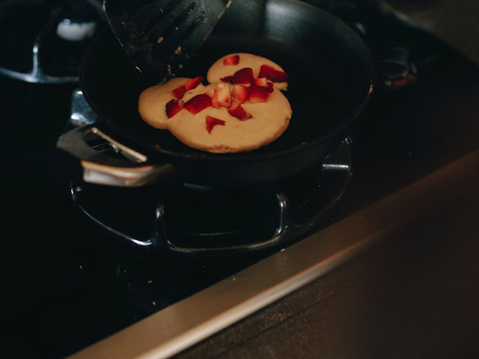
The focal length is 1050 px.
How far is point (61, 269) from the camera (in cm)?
80.7
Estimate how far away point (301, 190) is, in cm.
86.7
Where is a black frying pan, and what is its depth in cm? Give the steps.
Location: (264, 34)
Edge pixels: (95, 110), (373, 70)
Span in the image = sqrt((373 - 95)^2 + (110 - 70)^2) = 281 px
Physical span ≈ 24.7 cm
Depth = focal length * physical span / span in the image = 1050 * 24.7 / 281 = 92.3 cm
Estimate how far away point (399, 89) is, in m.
0.97
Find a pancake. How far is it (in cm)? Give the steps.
Location: (227, 111)
Edge pixels: (139, 112), (288, 101)
Span in the image = sqrt((288 - 139)^2 + (112 - 101)^2) = 149 px
Physical span ≈ 12.4 cm
Depth = focal length * physical span / span in the image = 1050 * 12.4 / 149 = 87.4 cm
